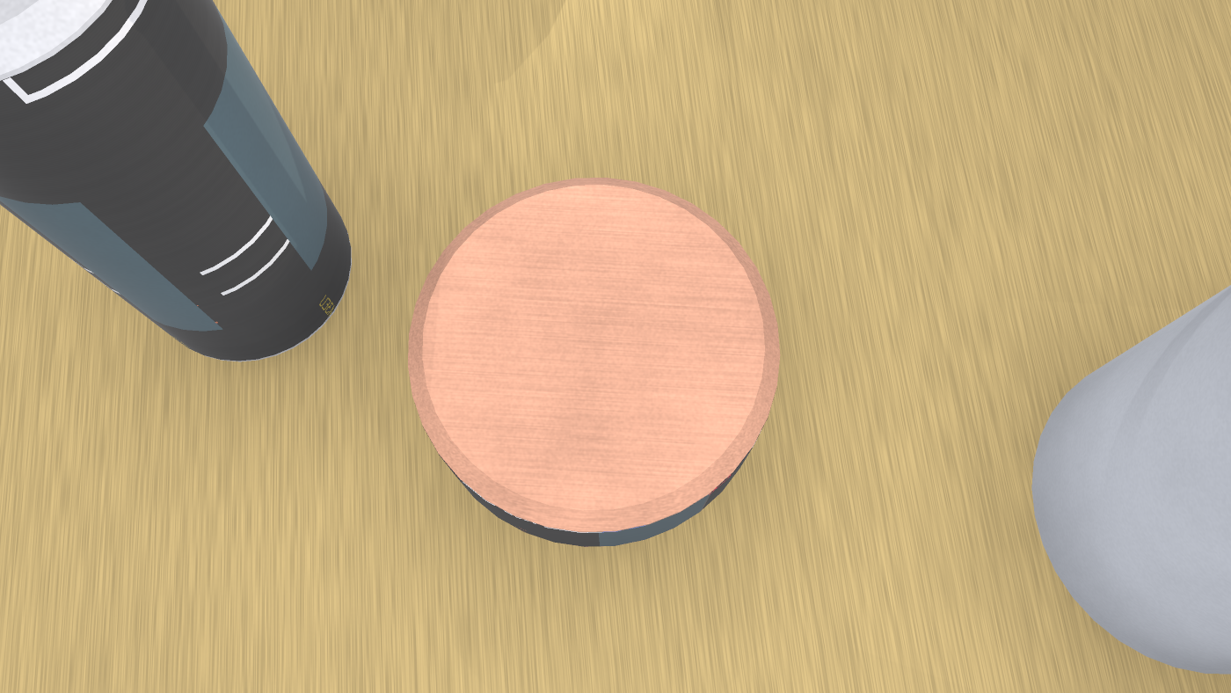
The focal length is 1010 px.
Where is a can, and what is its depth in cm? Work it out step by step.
Position in the image: (593, 360)
Endpoints: (465, 488), (724, 228)
Size in the image = √((724 - 465)² + (488 - 228)²) = 367 px
True size ≈ 8.4 cm
Depth = focal length · true size / size in the image = 1010 · 8.4 / 367 = 23.1 cm
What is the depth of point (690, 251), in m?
0.235
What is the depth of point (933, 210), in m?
0.276
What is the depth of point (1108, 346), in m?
0.265
